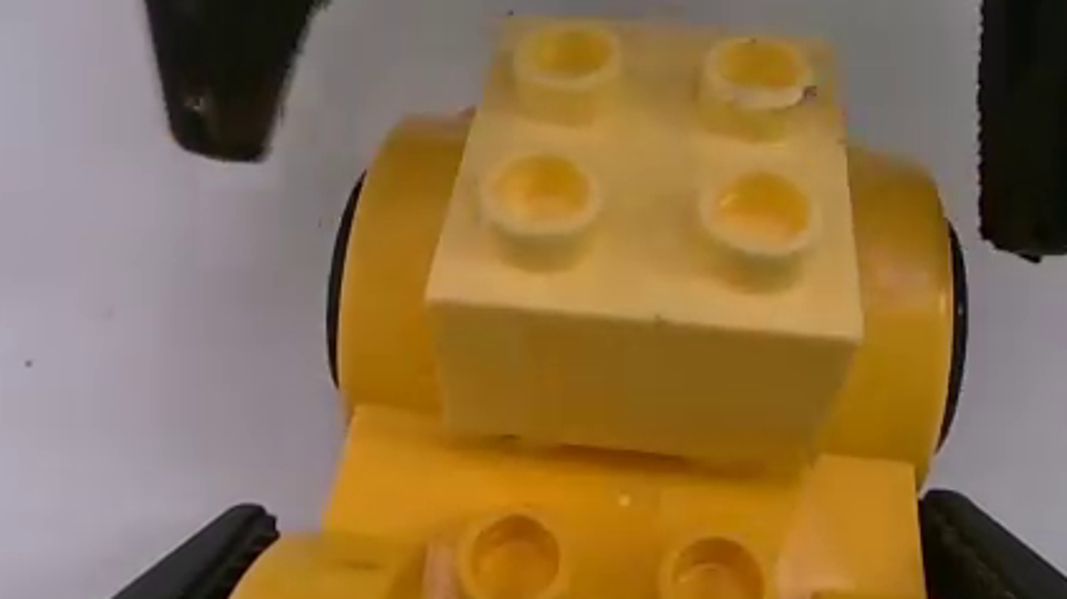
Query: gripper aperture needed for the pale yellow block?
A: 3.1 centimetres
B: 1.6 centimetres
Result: A
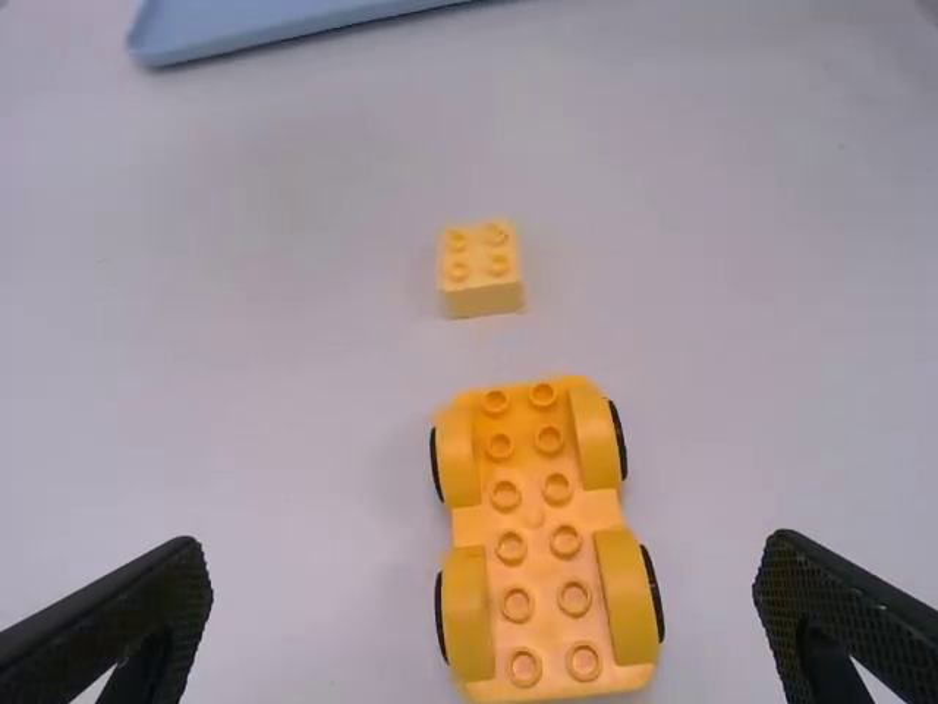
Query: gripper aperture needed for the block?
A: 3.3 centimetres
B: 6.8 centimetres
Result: A
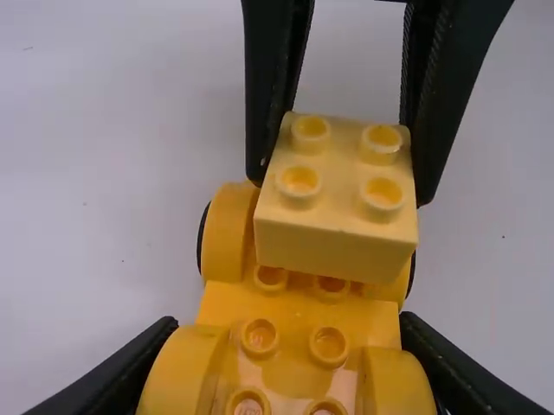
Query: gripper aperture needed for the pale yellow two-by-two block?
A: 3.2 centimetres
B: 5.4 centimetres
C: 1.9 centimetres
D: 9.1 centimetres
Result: A
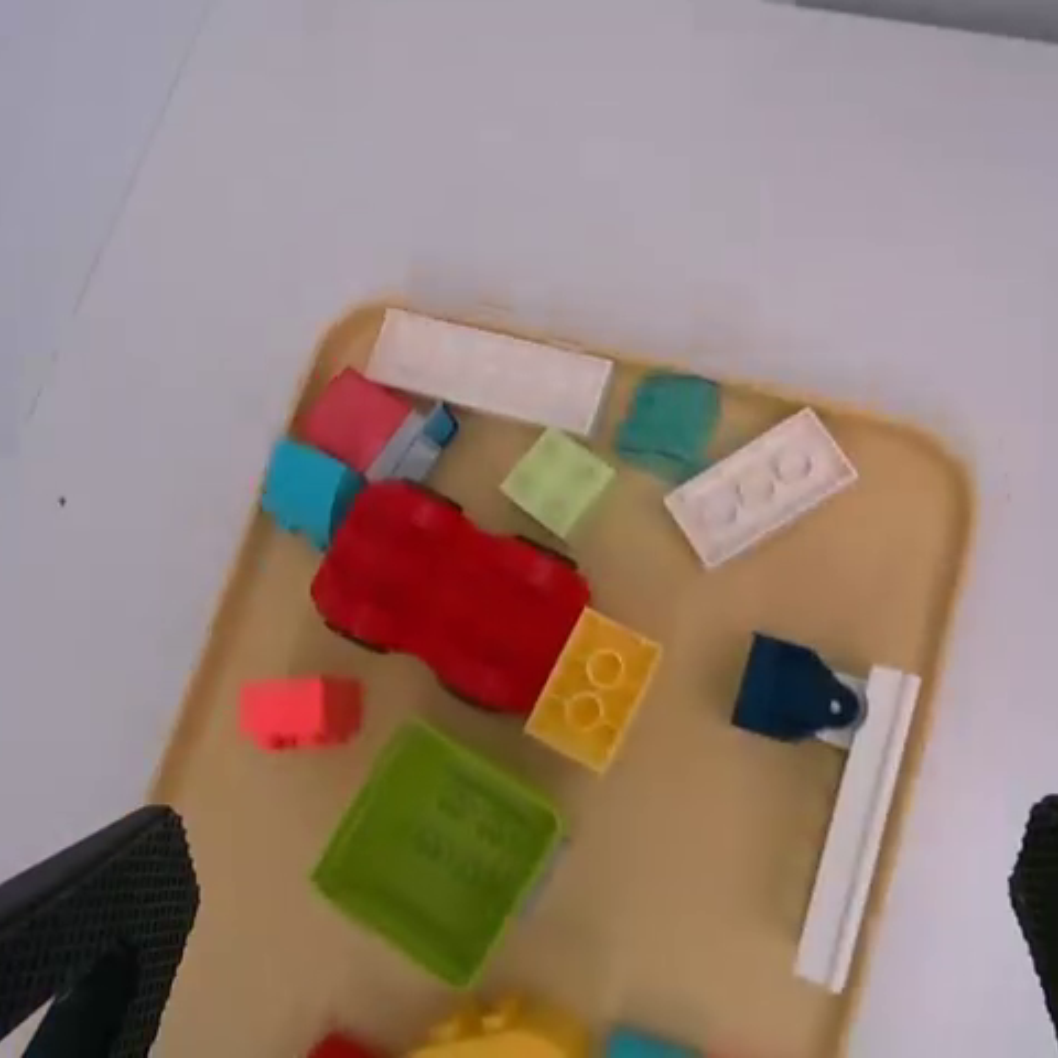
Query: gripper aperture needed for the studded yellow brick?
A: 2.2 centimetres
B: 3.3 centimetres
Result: B
